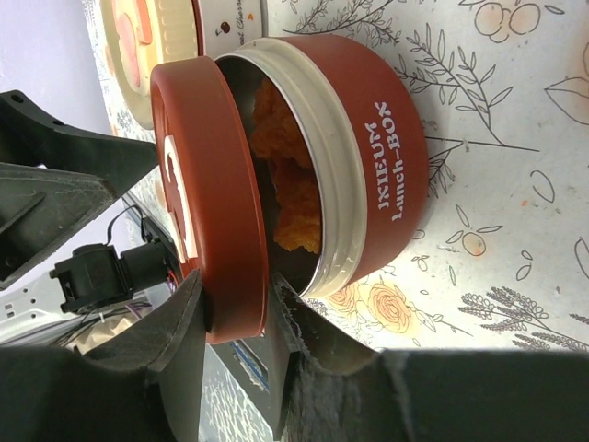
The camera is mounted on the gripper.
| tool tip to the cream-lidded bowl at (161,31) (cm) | 12.9 |
